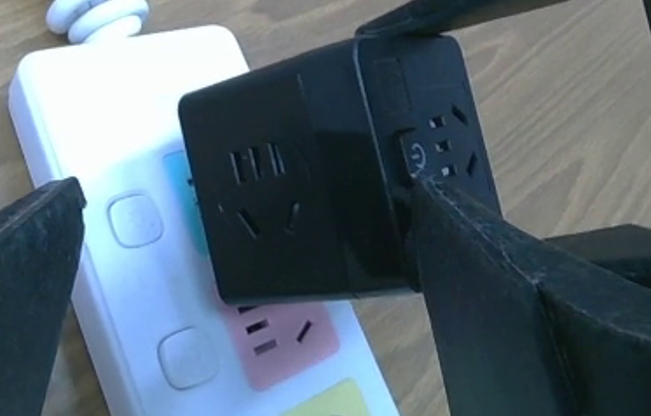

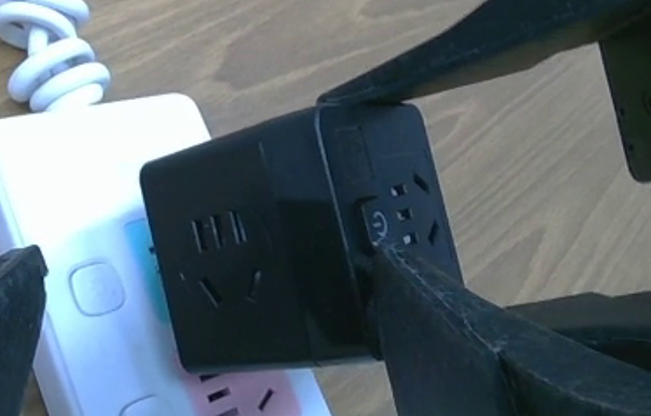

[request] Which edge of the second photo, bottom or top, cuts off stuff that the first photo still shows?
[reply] Bottom.
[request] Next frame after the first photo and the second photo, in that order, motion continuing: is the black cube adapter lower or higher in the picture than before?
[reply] Lower.
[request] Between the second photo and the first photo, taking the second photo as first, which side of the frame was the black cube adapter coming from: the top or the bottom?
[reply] The bottom.
